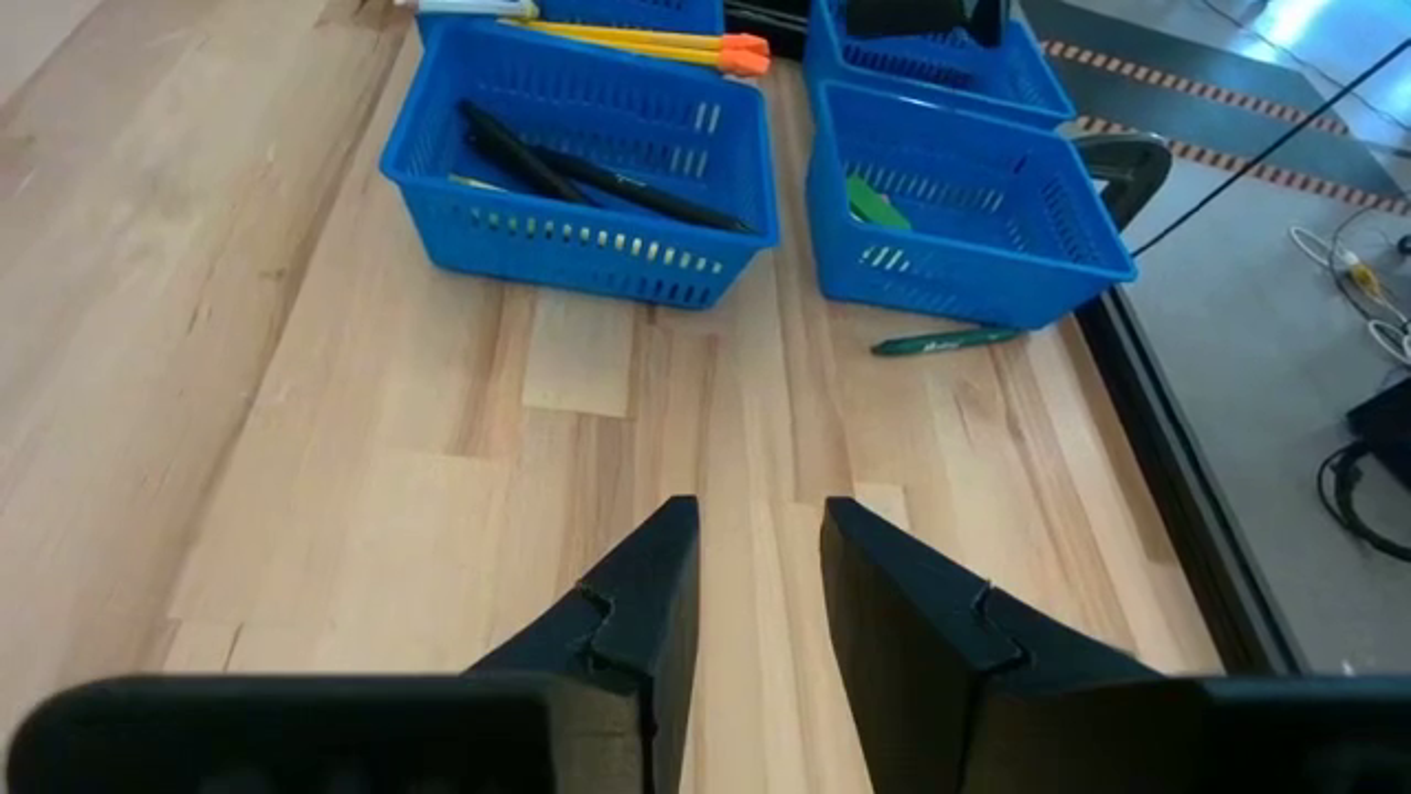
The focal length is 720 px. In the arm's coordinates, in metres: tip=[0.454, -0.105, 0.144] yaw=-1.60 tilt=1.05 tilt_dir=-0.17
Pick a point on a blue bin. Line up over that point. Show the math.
Blue bin: at (649, 117)
Where the gripper would land: (617, 748)
Offset right in the picture ≈ -0.012 m, ignoring height (the point only appears right of the landing spot because of the viewpoint)
Offset up in the picture ≈ 0.279 m
Picture right, in the arm's axes = (cos(yaw), sin(yaw)) = (cos(-1.60), sin(-1.60)) = (-0.029, -1.000)
Picture up, in the arm's axes = (-sin(yaw), cos(yaw)) = (1.000, -0.029)
Move = offset right × picture right + offset up × picture up = -0.012 × (-0.029, -1.000) + 0.279 × (1.000, -0.029) = (0.279, 0.004) m
Target = tip + move = (0.454, -0.105) + (0.279, 0.004) = (0.733, -0.101) m
Distance to move = √(0.279² + 0.004²) = 0.279 m
Lined up already (within 0.02 m)? 0.279 ≥ 0.02, so no
